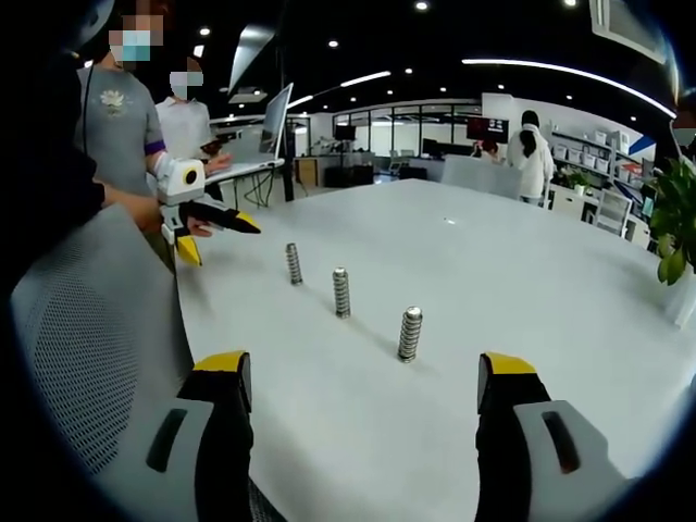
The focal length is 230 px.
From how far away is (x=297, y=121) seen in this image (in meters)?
5.40

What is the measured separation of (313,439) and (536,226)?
759 mm

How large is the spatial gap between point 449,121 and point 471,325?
636.9 cm

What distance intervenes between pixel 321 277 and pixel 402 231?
24.2 cm

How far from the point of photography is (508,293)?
10.82 inches

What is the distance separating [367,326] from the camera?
239mm

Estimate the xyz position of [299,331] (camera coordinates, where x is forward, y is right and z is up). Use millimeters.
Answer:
(232, -61, -80)

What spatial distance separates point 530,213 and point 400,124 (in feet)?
19.35

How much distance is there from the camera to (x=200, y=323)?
232 mm

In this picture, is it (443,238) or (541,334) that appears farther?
(443,238)

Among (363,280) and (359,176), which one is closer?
(363,280)

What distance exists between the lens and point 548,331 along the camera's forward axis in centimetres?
19.7

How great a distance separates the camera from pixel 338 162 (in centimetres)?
550.7

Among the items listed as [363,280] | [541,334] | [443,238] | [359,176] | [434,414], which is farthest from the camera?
[359,176]

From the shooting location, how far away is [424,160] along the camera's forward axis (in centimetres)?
511.4

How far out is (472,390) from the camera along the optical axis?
15.4 centimetres

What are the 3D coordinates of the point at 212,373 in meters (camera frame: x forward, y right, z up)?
(0.067, -0.055, -0.045)

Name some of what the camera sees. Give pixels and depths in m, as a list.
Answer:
- spring [410,334]: 0.184 m
